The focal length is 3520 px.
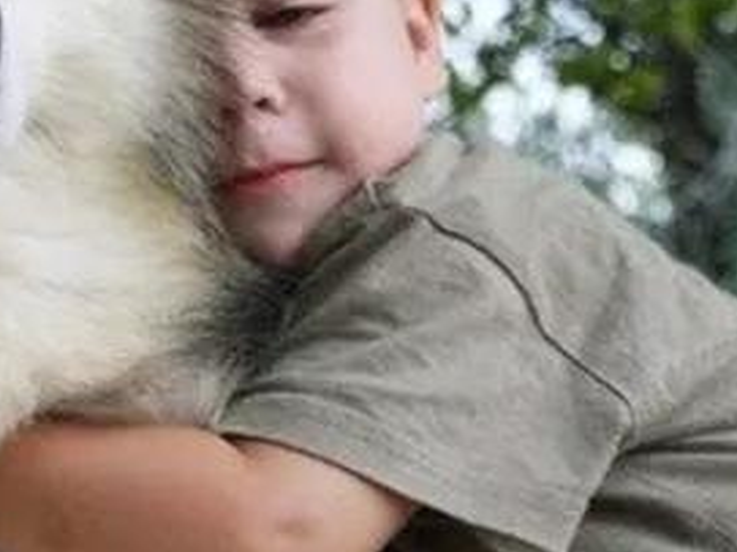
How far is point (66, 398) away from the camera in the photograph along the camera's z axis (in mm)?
3090

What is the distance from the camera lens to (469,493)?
119 inches

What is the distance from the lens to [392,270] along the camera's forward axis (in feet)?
10.4

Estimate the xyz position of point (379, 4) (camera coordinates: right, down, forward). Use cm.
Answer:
(1, -27, 344)

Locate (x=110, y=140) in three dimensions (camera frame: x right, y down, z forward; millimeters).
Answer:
(-225, -118, 3060)

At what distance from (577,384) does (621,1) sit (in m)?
4.39

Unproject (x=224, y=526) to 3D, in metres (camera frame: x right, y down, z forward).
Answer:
(-0.12, 0.21, 2.96)

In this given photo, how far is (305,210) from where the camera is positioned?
11.1ft

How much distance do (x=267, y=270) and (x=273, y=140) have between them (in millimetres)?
124

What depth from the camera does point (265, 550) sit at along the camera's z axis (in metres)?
2.96

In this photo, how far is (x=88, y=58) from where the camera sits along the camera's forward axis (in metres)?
3.01

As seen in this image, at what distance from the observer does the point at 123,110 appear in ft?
10.0

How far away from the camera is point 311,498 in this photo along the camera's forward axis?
2.99 metres

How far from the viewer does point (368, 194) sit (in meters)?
3.34

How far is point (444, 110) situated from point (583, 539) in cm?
335
